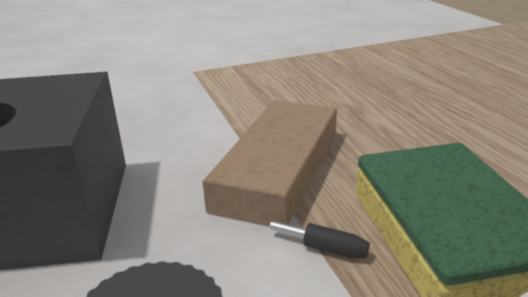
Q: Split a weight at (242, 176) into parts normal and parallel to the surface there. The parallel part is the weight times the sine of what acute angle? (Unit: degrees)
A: 0°
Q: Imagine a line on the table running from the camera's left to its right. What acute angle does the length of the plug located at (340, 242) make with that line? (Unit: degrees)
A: 25°
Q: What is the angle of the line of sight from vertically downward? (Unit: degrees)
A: 61°
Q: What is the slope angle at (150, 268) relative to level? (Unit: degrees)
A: 0°
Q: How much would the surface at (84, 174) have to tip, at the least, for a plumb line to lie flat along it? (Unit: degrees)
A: 0°
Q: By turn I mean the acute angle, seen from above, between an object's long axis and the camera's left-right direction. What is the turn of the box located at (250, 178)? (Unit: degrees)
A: 69°
